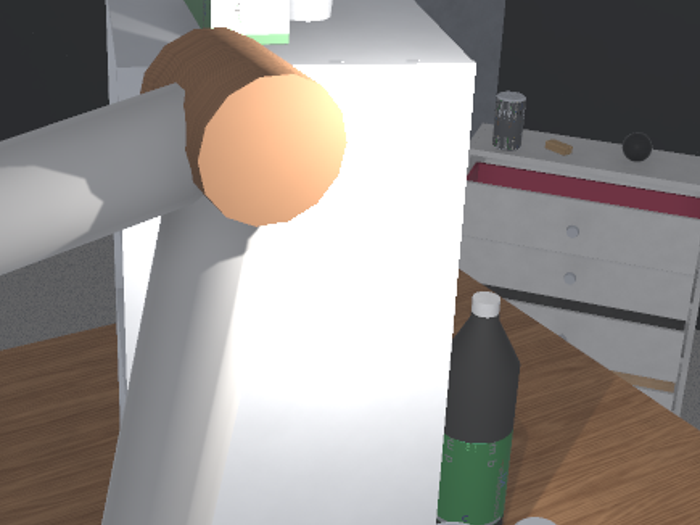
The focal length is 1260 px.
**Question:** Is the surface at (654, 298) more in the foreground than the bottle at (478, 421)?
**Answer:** no

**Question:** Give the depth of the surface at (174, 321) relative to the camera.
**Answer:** 0.890 m

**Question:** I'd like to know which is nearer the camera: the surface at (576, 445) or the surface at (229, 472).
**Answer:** the surface at (229, 472)

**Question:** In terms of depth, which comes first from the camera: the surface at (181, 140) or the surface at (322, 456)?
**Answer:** the surface at (181, 140)

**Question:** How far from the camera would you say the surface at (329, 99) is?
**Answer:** 0.836 m

